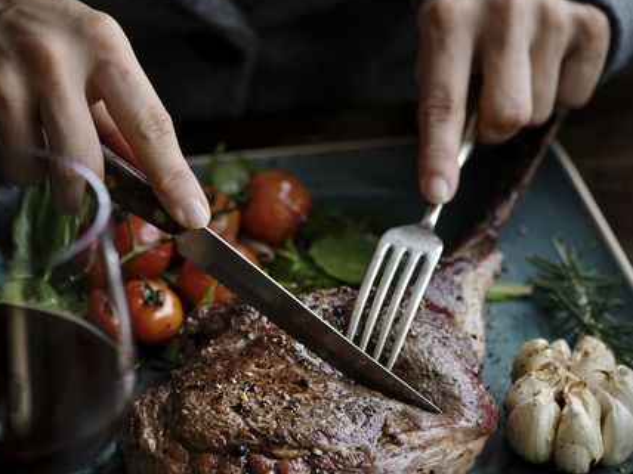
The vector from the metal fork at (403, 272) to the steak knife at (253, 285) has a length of 7 centimeters.
